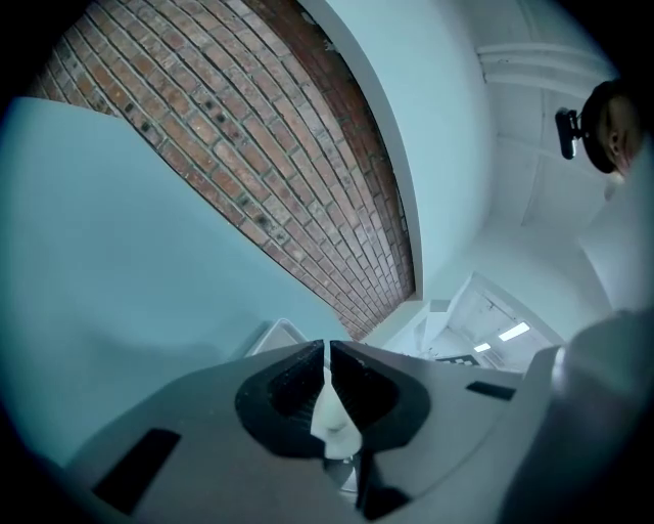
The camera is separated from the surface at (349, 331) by 1.295 m.
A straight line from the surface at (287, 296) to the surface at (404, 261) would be 0.998 m long.
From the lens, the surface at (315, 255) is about 0.722 m away.
